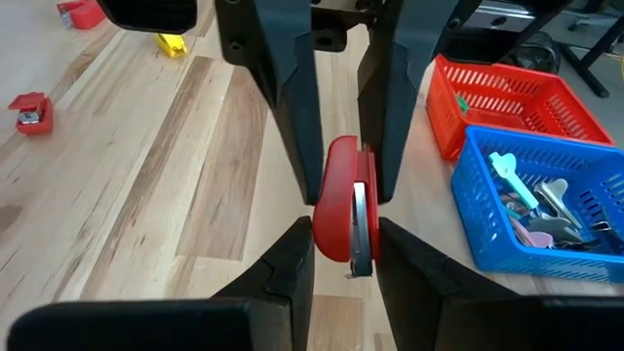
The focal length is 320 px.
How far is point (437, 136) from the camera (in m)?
0.327
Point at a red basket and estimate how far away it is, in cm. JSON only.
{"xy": [507, 97], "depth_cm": 37.0}
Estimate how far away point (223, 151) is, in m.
0.270
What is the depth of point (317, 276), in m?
0.216
